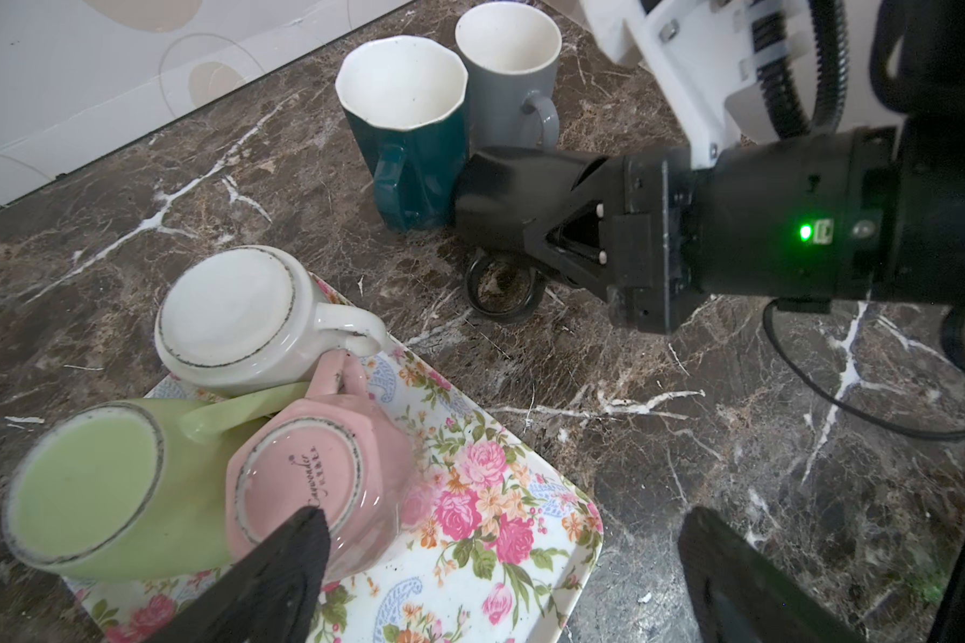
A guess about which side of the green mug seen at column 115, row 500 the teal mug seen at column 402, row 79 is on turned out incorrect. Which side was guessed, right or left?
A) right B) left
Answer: B)
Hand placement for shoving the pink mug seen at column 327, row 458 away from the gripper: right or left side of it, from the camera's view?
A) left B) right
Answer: B)
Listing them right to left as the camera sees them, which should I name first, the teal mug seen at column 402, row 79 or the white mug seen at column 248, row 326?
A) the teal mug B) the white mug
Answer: A)
